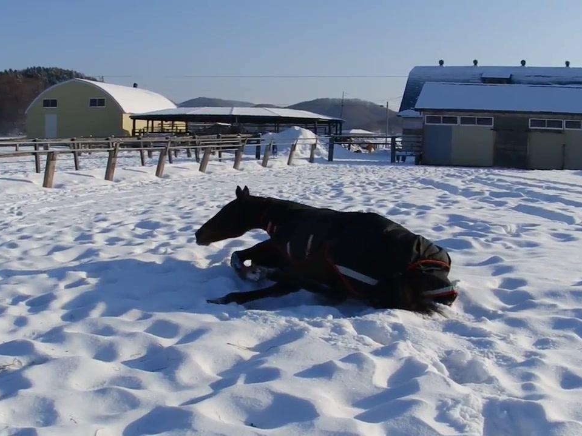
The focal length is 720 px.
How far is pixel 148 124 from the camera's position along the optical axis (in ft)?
173

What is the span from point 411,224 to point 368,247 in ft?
12.2

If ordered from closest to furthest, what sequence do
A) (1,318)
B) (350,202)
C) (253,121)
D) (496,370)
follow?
(496,370)
(1,318)
(350,202)
(253,121)

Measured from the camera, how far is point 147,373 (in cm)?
373

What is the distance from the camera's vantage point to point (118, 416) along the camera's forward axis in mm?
3200

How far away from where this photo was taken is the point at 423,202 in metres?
11.0

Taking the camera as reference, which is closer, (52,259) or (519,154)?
(52,259)

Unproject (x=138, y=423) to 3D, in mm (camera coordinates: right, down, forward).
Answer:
(-661, 893, 3132)

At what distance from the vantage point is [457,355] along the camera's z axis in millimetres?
3932

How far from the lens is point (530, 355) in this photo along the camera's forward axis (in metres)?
4.01

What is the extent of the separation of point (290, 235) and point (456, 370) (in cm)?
205

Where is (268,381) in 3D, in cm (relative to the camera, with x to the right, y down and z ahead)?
(-11, 80, 357)

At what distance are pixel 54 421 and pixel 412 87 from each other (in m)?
43.5

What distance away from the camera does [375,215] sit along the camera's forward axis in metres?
5.17

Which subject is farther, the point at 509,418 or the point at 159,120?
the point at 159,120

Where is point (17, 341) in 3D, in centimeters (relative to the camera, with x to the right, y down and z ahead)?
(-160, 72, 421)

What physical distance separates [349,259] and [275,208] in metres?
1.26

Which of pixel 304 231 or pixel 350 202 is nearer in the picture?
pixel 304 231

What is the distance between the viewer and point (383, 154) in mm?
37055

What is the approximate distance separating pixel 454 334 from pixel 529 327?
20.3 inches

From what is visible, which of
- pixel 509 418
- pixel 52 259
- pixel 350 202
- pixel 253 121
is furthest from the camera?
pixel 253 121

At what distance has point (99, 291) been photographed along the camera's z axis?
214 inches

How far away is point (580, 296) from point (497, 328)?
100cm
